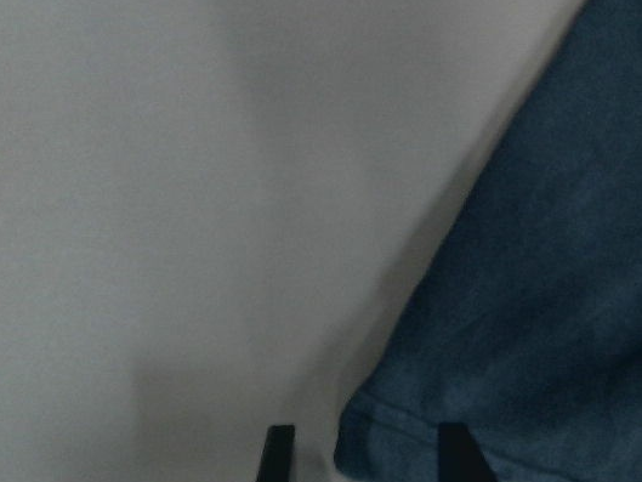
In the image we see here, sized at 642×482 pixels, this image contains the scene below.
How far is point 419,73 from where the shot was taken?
0.177 metres

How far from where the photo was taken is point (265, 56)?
6.60 inches

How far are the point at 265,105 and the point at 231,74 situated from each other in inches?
0.51

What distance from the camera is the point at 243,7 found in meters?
0.165

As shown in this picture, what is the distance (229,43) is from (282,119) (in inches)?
1.04

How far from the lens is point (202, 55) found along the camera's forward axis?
0.540ft

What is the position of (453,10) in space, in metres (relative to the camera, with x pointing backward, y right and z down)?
(-0.179, 0.042, -0.073)

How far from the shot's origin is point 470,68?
18.1 cm

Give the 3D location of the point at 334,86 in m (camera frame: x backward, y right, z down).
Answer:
(-0.172, 0.004, -0.047)

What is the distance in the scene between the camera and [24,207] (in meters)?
0.158

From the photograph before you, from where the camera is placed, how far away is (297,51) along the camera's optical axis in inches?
6.66

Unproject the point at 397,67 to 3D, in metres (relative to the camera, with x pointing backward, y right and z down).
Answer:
(-0.175, 0.024, -0.054)

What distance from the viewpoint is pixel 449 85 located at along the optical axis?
18.0cm

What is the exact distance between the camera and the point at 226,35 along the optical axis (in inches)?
6.51
